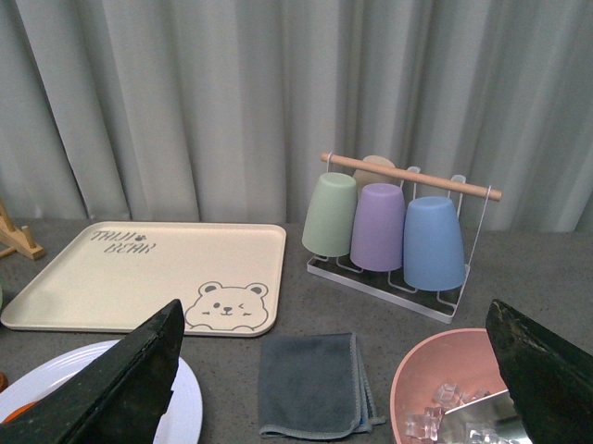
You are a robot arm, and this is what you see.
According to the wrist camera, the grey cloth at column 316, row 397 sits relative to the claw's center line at 29.3 centimetres down.
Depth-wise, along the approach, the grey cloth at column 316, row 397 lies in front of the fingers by 17.8 centimetres.
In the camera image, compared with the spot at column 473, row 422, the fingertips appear higher.
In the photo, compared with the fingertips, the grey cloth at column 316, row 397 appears lower.
